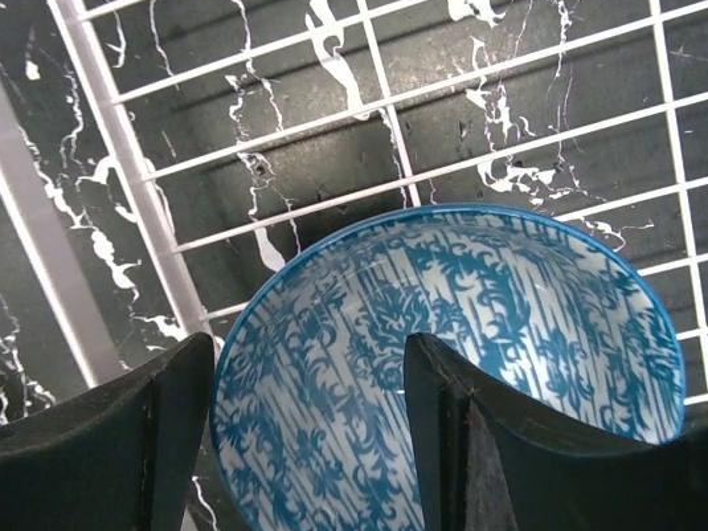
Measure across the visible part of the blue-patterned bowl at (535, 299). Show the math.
True size ≈ 11.4 cm
Edge pixels: (238, 507), (619, 258)
Apparent size = sqrt((619 - 238)^2 + (507 - 258)^2) = 455 px
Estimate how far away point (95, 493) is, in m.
0.072
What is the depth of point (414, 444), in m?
0.135
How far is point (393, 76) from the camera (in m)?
0.204
